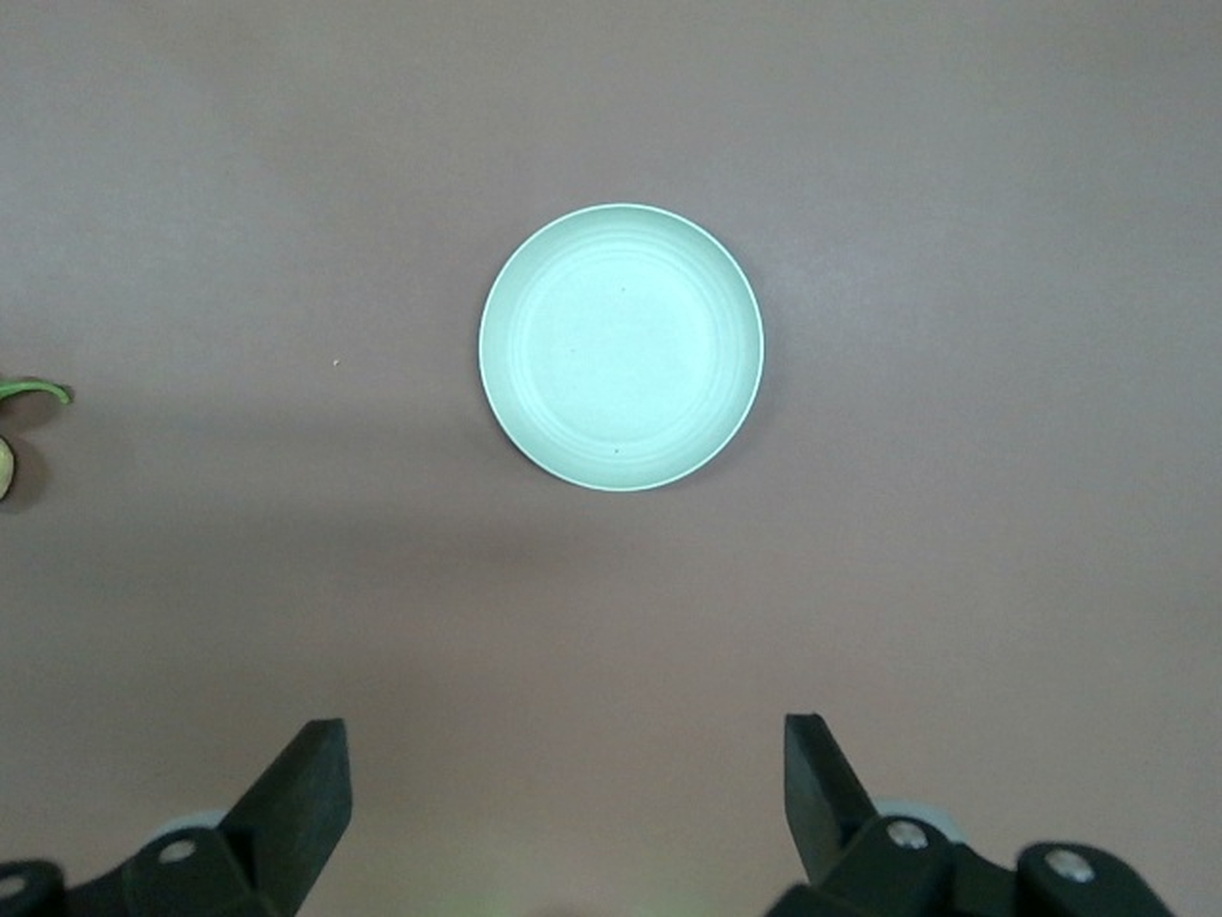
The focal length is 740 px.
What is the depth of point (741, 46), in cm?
57.1
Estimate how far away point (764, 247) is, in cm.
59.3
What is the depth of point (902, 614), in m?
0.64
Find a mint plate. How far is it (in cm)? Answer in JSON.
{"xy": [619, 346], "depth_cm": 60.2}
